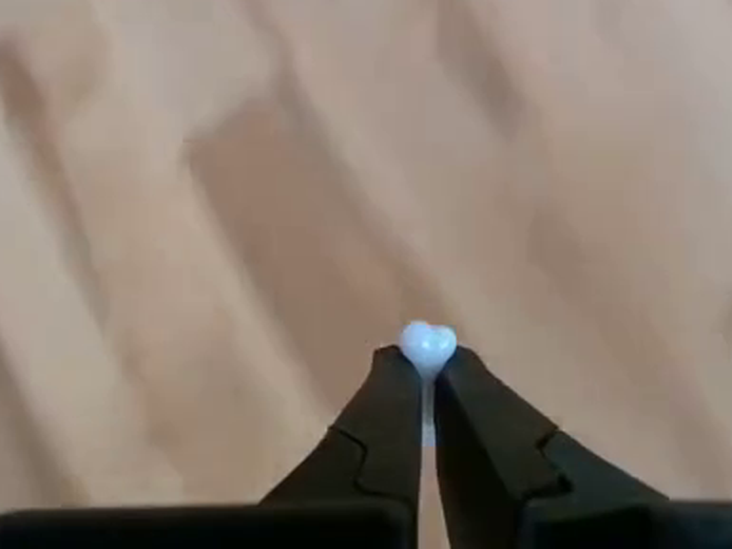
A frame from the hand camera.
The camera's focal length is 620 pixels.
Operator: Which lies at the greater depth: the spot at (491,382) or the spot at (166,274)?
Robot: the spot at (166,274)
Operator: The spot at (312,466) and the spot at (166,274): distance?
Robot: about 12.7cm
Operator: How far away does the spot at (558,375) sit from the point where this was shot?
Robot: about 14.5cm
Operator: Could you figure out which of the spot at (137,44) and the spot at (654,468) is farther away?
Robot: the spot at (137,44)
